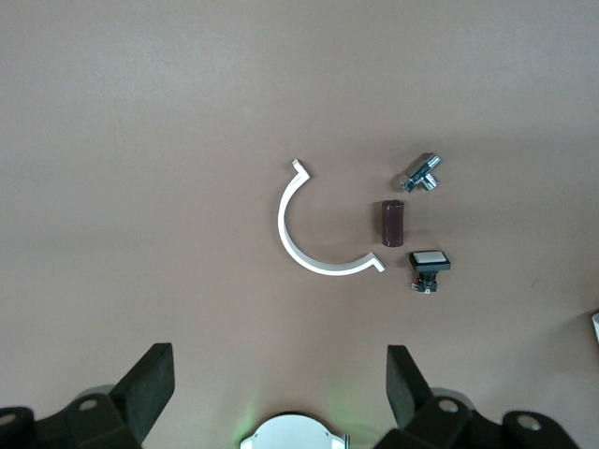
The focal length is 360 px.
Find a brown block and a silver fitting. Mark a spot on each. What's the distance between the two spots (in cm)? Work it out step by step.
Brown block: pixel (392, 222), depth: about 49.9 cm
Silver fitting: pixel (420, 172), depth: about 48.0 cm
Gap in the image plane: about 7.3 cm
Depth gap = 49.9 - 48.0 = 1.9 cm
Total distance = sqrt(gap in the image plane^2 + depth gap^2) = sqrt(7.3^2 + 1.9^2) = 7.5 cm
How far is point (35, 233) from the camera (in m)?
0.529
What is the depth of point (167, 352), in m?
0.146
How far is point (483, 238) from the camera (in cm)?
53.2
